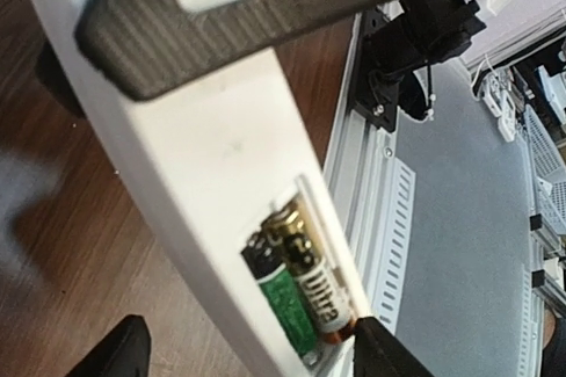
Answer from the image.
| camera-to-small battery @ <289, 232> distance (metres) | 0.081 |
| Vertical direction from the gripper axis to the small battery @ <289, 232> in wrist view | up |
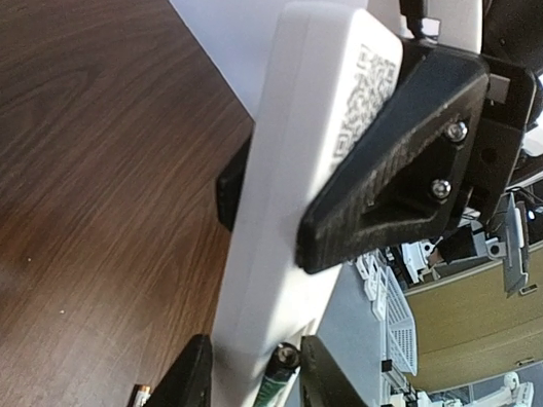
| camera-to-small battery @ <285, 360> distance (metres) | 0.087 |
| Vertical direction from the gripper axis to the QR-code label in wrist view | up |
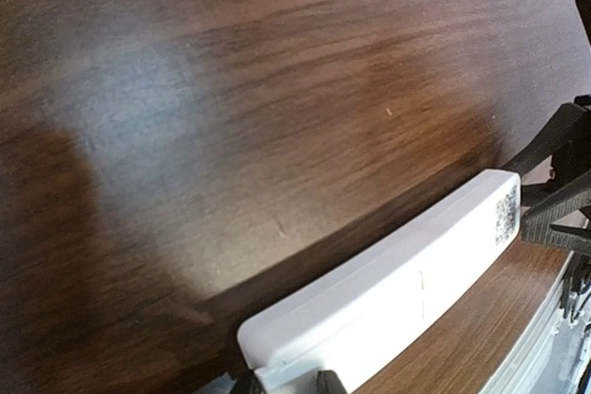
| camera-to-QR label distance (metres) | 0.145 |
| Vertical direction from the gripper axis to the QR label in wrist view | up |
